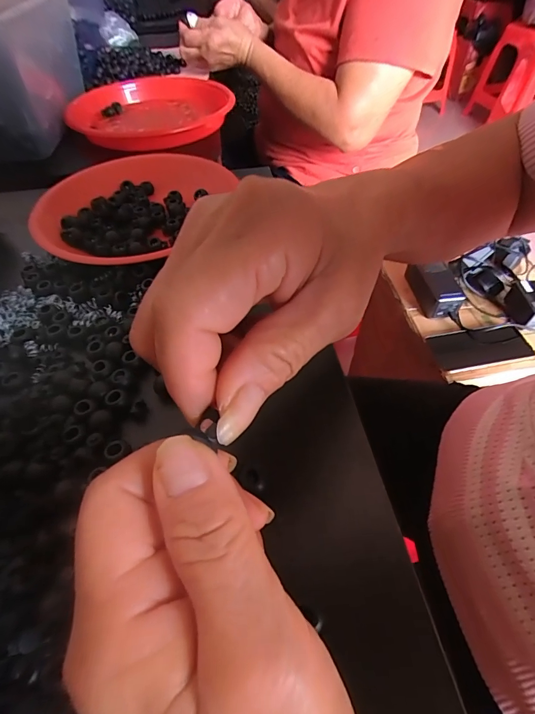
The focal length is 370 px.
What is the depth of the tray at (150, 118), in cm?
56.4
